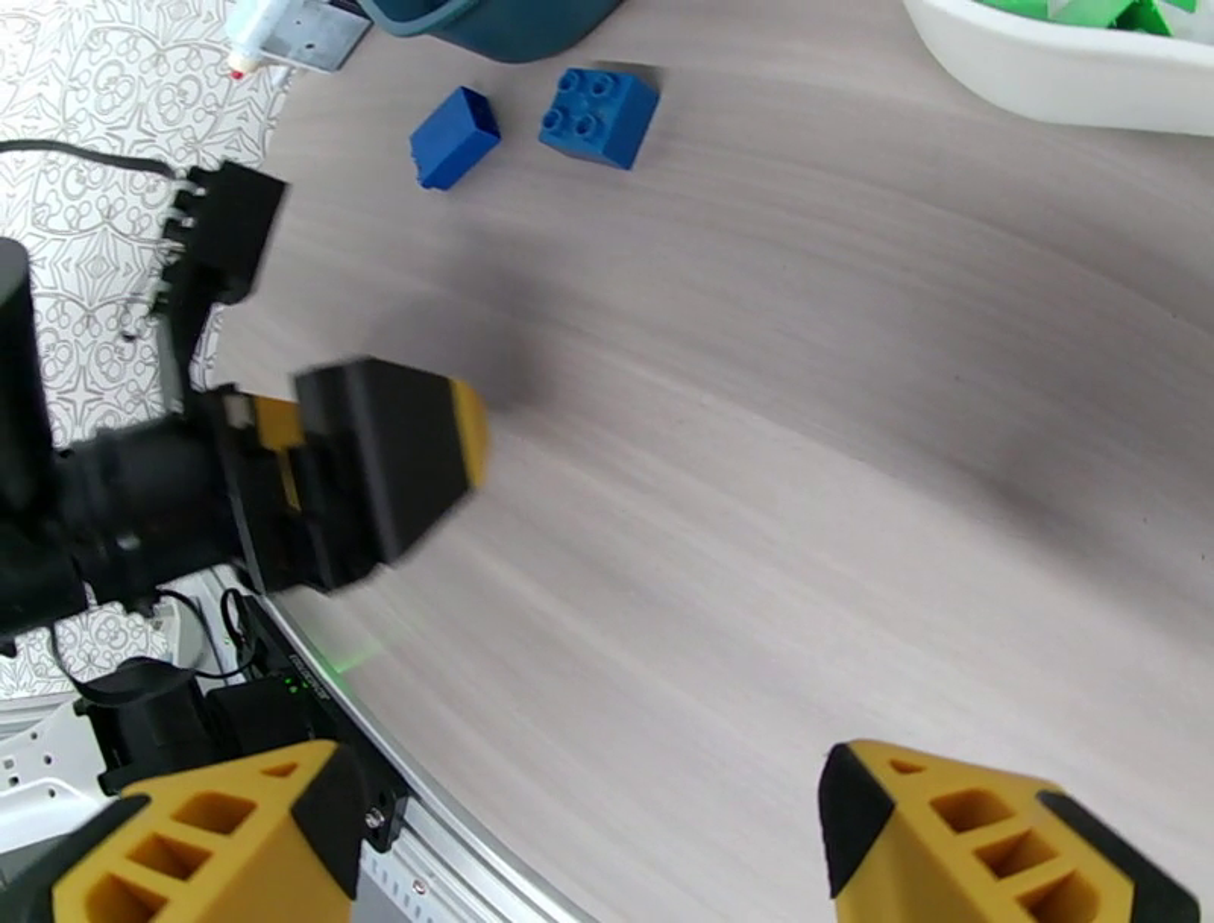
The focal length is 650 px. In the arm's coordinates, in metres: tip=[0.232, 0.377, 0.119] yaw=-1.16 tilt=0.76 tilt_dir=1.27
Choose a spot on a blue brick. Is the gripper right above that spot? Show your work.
Blue brick: pixel (600, 113)
Spot straight below the gripper: (827, 628)
Gap right in the image: about -0.064 m
Gap up in the image: about 0.168 m
Image right, in the arm's axes = (cos(yaw), sin(yaw)) = (cos(-1.16), sin(-1.16)) = (0.399, -0.917)
Image up, in the arm's axes = (-sin(yaw), cos(yaw)) = (0.917, 0.399)
Move = gap right * image right + gap up * image up = -0.064 * (0.399, -0.917) + 0.168 * (0.917, 0.399) = (0.129, 0.126) m
Target = tip + move = (0.232, 0.377) + (0.129, 0.126) = (0.361, 0.503) m
Length of the move = sqrt(0.129^2 + 0.126^2) = 0.180 m
Lined up (within 0.02 m)? 0.180 >= 0.02, so no
